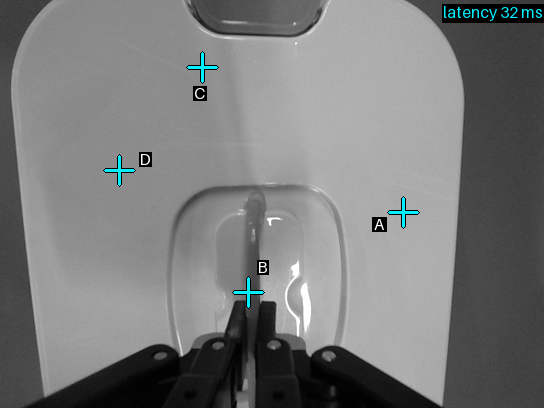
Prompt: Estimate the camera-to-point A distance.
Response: 195 mm

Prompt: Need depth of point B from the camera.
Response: 147 mm

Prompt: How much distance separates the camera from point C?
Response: 168 mm

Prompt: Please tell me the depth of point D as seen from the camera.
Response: 173 mm

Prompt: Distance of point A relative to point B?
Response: 106 mm

